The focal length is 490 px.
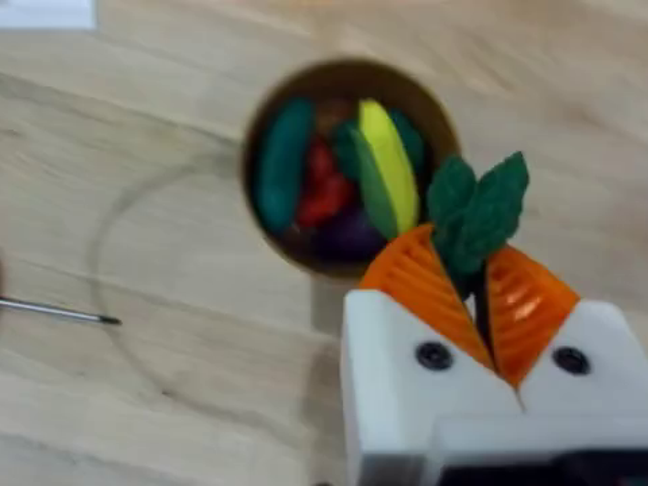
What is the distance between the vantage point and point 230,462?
0.395m

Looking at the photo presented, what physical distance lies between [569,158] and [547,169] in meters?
0.022

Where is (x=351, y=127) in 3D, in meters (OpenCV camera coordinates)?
(0.019, -0.079, 0.337)

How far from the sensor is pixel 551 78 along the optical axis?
16.85 inches

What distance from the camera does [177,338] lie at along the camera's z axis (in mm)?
402

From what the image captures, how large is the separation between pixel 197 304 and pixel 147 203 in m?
0.094

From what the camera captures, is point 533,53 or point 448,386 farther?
point 533,53

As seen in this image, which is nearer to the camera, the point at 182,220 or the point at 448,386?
the point at 448,386

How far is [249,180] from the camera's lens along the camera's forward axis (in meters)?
0.339

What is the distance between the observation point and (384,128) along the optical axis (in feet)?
1.081

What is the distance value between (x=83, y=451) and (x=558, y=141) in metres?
0.471

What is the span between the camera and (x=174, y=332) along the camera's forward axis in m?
0.402

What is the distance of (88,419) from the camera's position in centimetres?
39.4

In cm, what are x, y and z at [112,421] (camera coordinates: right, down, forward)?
(-16.9, 14.3, 39.4)

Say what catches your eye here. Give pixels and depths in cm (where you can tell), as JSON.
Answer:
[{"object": "vegetable", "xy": [478, 209]}, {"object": "bucket", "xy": [346, 170], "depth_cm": 36.1}]

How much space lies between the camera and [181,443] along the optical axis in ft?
1.295

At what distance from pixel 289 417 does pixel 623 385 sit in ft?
1.059
